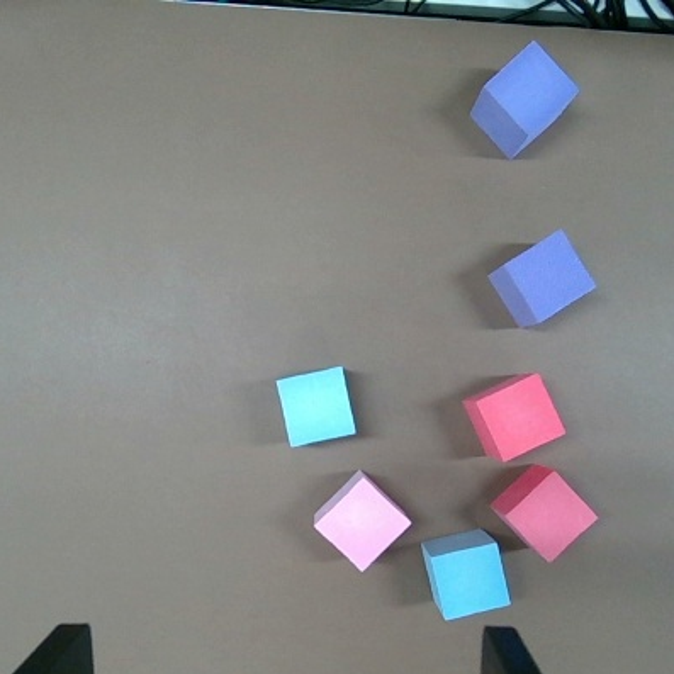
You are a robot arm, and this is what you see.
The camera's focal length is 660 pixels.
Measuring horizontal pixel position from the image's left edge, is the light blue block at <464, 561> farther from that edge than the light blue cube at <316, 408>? yes
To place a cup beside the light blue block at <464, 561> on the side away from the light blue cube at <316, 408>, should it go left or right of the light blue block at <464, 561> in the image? right
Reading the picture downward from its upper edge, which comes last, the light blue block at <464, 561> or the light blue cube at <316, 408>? the light blue block
